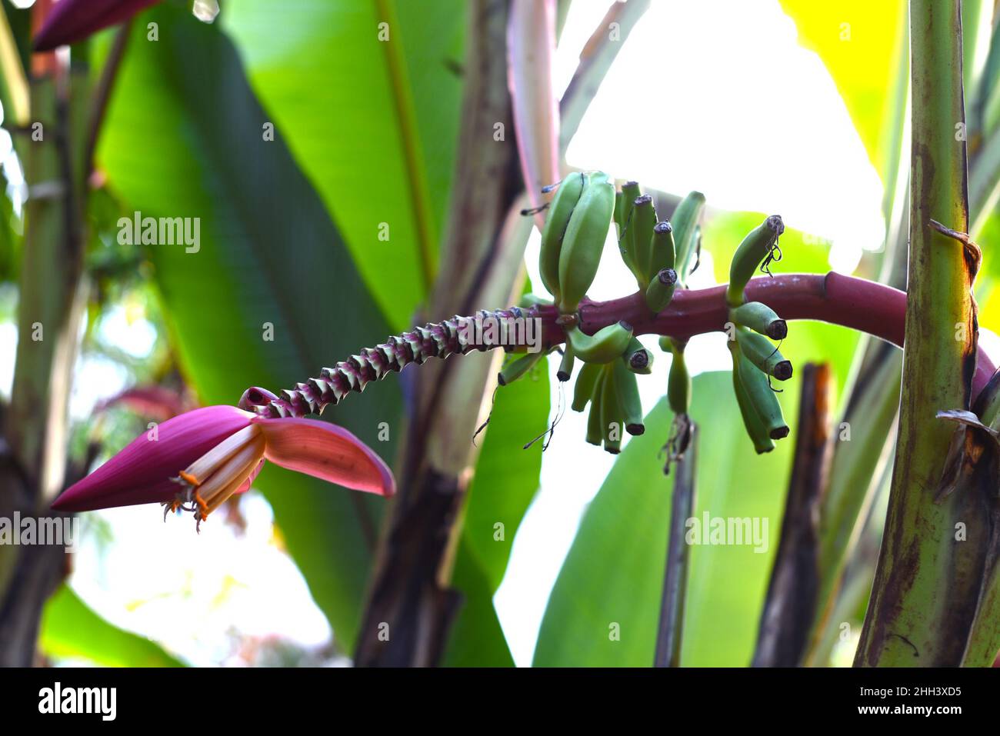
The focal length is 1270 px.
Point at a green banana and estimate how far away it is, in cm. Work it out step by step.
Pixel: (585, 240)
Opposite edges: (565, 313), (603, 173)
Apparent size = √((603 − 565)² + (313 − 173)²) = 145 px
Physical size ≈ 9.0 cm
Depth = focal length × physical size ÷ apparent size = 1270 × 9.0 ÷ 145 = 78.8 cm
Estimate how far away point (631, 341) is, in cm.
76.7
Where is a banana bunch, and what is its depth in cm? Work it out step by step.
Pixel: (658, 287)
Opposite edges: (554, 197), (770, 449)
Apparent size = √((770 − 554)² + (449 − 197)²) = 332 px
Physical size ≈ 21.0 cm
Depth = focal length × physical size ÷ apparent size = 1270 × 21.0 ÷ 332 = 80.3 cm
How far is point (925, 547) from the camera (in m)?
0.75
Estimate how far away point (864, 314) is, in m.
0.77
